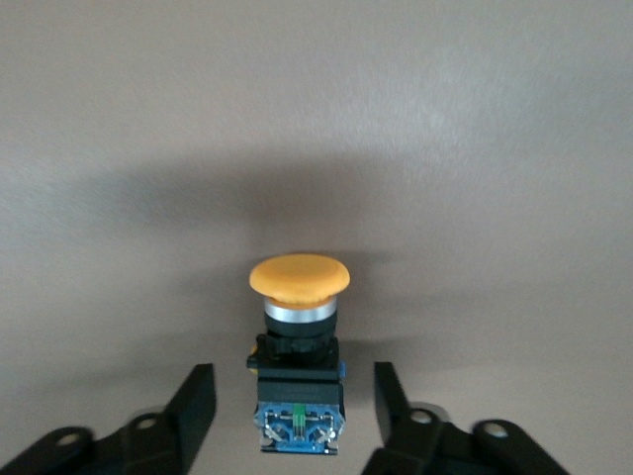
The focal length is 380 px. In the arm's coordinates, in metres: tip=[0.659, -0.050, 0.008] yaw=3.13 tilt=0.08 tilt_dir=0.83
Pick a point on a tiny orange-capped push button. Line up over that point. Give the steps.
Tiny orange-capped push button: at (298, 351)
Where the gripper would land: (293, 378)
Error right in the image: about 0.004 m
Error up in the image: about 0.020 m
Image right, in the arm's axes = (cos(yaw), sin(yaw)) = (cos(3.13), sin(3.13)) = (-1.000, 0.012)
Image up, in the arm's axes = (-sin(yaw), cos(yaw)) = (-0.012, -1.000)
Move = error right * image right + error up * image up = 0.004 * (-1.000, 0.012) + 0.020 * (-0.012, -1.000) = (-0.004, -0.020) m
Target = tip + move = (0.659, -0.050) + (-0.004, -0.020) = (0.655, -0.070) m
Distance to move = sqrt((-0.004)^2 + (-0.020)^2) = 0.02040 m
Lined up already (within 0.02 m)? 0.02040 >= 0.02, so no
